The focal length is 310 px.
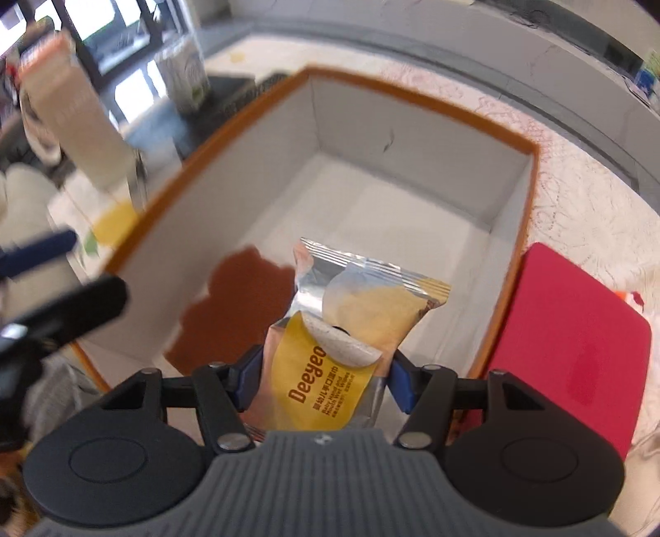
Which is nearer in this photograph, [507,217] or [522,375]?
[522,375]

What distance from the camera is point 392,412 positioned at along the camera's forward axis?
0.644ft

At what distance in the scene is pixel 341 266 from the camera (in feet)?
0.42

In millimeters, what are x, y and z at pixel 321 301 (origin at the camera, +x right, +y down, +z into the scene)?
(-2, 9, 122)

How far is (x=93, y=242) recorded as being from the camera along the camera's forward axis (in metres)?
0.32

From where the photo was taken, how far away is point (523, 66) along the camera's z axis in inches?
38.87

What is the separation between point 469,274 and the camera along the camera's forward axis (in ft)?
0.85

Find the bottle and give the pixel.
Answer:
[70, 124]

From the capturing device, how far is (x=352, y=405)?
0.352 feet

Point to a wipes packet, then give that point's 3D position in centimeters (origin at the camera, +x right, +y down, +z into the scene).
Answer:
[351, 326], at (0.9, 1.8, 11.5)

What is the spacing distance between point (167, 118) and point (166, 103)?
6.5cm

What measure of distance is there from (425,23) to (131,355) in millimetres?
1762

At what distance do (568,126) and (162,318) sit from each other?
1.58 m

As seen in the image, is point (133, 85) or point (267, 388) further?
point (133, 85)

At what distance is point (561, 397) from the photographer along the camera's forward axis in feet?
0.36

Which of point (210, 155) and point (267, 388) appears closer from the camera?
point (267, 388)

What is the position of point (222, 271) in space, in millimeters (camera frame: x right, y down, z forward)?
(-96, -7, 275)

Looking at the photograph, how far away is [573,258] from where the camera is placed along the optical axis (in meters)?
0.26

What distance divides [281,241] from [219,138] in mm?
117
